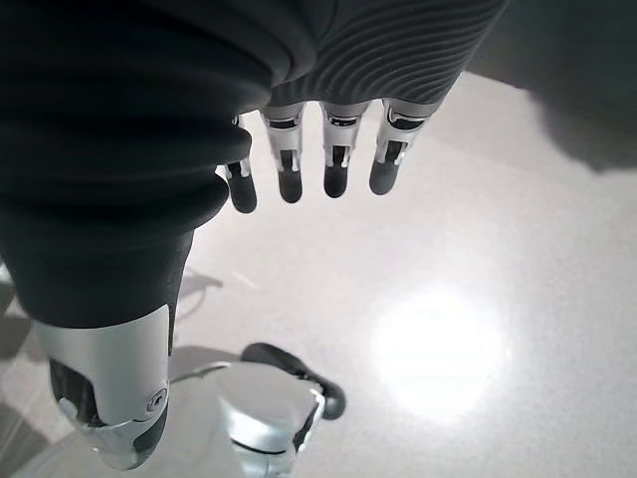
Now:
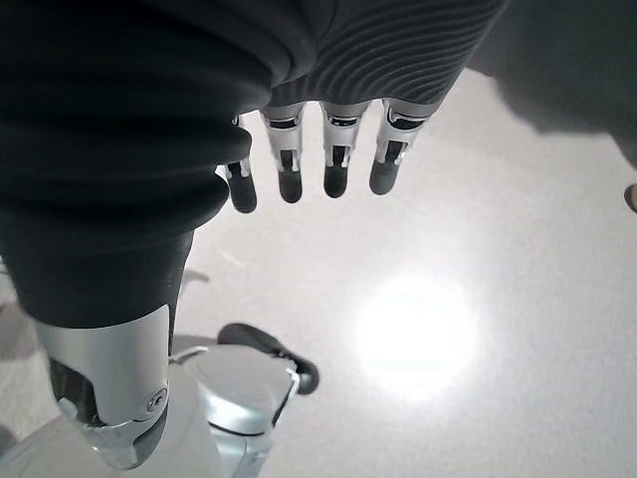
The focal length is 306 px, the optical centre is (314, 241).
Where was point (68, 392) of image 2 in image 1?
on the gripper
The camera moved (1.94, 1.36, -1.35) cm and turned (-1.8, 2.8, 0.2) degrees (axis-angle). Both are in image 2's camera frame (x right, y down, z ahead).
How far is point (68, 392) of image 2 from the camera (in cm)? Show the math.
Same point in image 1: it moves with the camera, so can't triangulate
Depth by eye ≈ 7.6 cm
